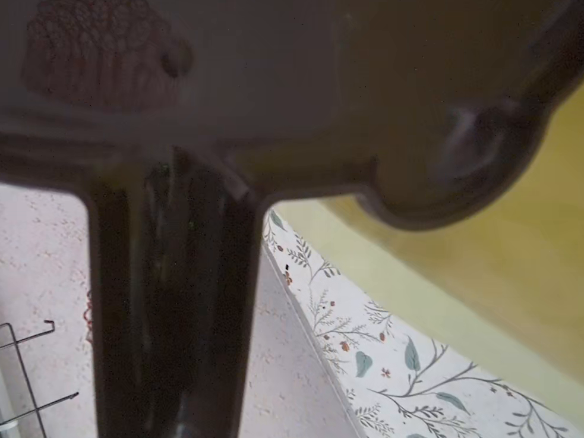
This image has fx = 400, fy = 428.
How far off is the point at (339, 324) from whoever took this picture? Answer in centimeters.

47.8

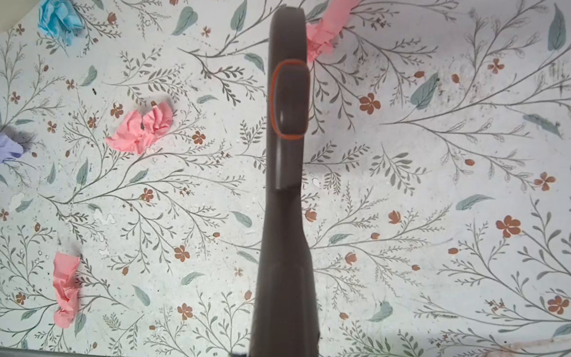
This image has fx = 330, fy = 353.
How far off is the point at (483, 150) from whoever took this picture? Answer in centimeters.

29.3

